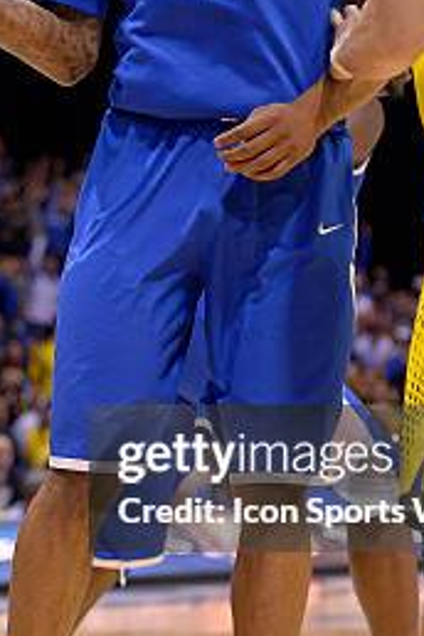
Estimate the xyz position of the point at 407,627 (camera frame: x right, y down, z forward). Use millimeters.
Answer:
(521, 822, 6568)

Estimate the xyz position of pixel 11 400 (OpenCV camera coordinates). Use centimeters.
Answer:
(-138, 57, 1687)

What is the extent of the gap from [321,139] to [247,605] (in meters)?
0.90

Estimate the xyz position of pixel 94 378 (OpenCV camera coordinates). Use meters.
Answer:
(-0.22, 0.11, 4.54)

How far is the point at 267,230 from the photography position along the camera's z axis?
15.2ft

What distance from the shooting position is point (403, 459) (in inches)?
157

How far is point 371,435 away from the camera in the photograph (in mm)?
6741

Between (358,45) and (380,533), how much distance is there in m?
2.64

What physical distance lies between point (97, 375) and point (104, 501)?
9.3 inches

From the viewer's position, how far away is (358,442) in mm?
6342

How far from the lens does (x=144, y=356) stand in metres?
4.53

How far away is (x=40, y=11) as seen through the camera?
473cm

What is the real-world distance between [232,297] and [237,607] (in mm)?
598

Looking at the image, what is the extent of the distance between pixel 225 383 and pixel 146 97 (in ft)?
1.85

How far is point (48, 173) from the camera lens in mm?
22072

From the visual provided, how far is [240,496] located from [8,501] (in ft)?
37.7

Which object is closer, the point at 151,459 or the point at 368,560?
the point at 151,459

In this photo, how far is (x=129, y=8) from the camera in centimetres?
477

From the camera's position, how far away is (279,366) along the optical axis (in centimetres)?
459

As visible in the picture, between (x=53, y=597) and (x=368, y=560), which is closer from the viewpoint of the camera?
(x=53, y=597)

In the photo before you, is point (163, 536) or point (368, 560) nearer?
point (163, 536)
